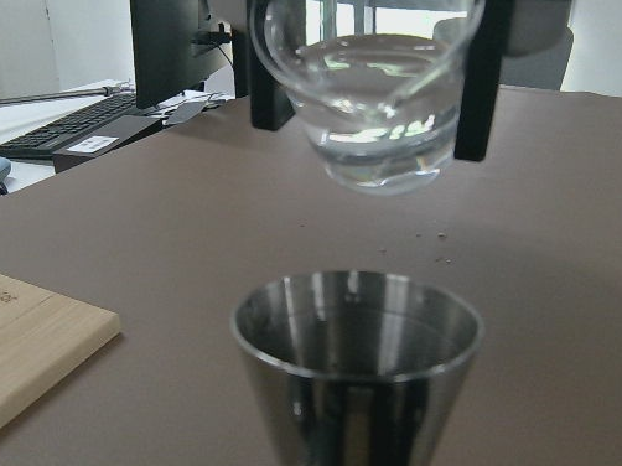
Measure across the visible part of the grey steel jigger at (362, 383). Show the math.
Actual size ≈ 3.7 cm
Endpoints: (253, 383), (460, 383)
Size in pixels = 460 − 253 = 207 px
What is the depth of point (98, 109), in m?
1.28
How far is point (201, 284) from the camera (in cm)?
49.9
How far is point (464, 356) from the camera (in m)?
0.10
